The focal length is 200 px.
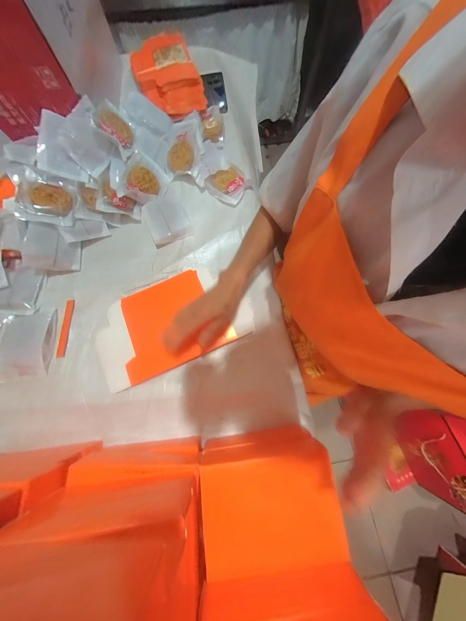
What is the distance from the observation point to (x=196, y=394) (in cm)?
37.2

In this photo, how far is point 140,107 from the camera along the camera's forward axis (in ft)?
1.606

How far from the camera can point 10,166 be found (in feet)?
1.367

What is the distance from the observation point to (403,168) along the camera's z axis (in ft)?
0.391

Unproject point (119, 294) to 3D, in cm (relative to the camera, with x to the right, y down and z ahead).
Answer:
(-24.2, -3.5, 42.1)

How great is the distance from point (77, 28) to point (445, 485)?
1.677 m

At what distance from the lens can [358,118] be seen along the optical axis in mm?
151

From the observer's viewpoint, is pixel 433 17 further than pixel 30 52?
No

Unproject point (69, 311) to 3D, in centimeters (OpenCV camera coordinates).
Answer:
(-34.0, 0.2, 41.2)

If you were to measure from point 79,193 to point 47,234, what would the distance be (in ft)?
0.386

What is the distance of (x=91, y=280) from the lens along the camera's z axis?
43.8 centimetres

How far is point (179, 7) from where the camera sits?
2.756ft

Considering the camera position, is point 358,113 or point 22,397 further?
point 22,397

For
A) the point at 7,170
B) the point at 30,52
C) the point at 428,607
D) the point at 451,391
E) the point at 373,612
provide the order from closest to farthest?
the point at 451,391
the point at 373,612
the point at 30,52
the point at 7,170
the point at 428,607

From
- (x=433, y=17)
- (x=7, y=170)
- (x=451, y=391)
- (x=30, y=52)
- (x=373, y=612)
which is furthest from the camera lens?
(x=7, y=170)

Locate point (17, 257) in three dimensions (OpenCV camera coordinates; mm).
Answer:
(-480, -118, 442)

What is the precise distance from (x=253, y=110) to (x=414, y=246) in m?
1.024

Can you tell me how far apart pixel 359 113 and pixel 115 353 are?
0.458m

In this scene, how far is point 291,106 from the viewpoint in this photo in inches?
50.49

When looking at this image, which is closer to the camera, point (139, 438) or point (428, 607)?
point (139, 438)

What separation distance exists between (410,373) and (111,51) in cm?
104.3

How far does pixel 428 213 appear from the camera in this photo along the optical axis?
121 mm

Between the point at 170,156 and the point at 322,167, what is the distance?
473 millimetres
